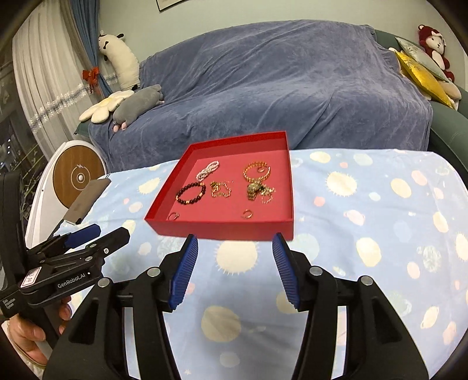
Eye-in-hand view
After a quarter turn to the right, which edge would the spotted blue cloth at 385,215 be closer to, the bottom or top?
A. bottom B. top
A. bottom
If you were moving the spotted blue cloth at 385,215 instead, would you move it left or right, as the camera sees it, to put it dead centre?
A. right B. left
B. left
